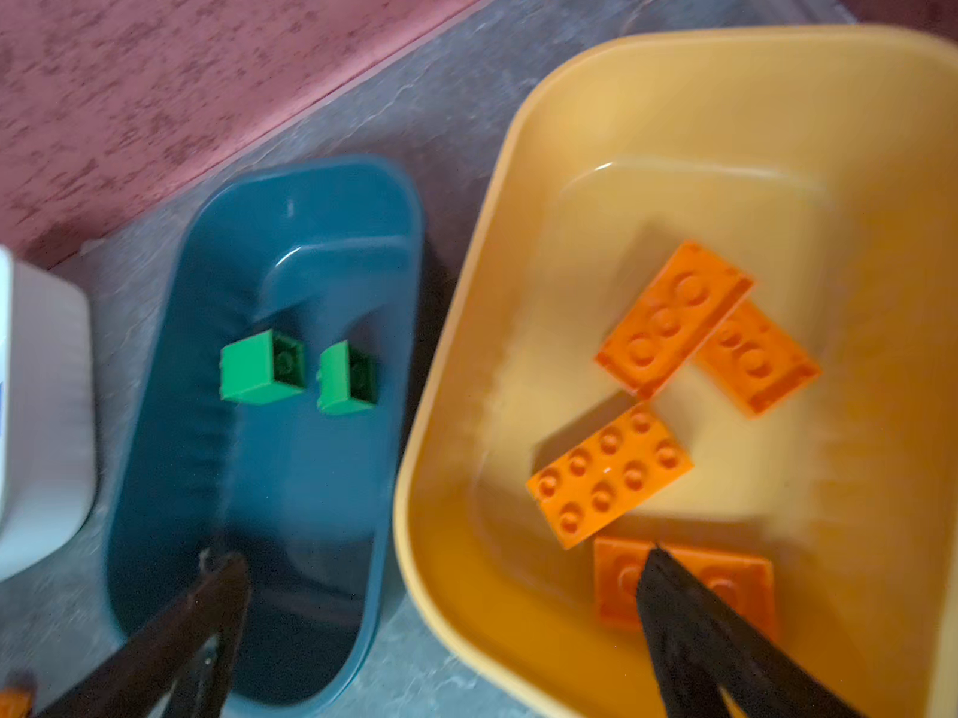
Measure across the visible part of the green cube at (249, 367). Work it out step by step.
True span ≈ 5.0 cm
Edges: (220, 367), (303, 367)
Span in pixels = 303 − 220 = 83 px
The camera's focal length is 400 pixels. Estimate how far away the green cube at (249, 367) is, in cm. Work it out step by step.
Distance from the camera = focal length × true span ÷ span in pixels = 400 × 5.0 ÷ 83 = 24.1 cm
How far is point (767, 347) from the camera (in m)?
0.17
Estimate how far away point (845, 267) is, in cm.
17.6
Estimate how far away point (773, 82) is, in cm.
16.5
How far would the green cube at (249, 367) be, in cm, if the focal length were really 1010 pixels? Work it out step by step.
Distance from the camera = focal length × true span ÷ span in pixels = 1010 × 5.0 ÷ 83 = 60.8 cm
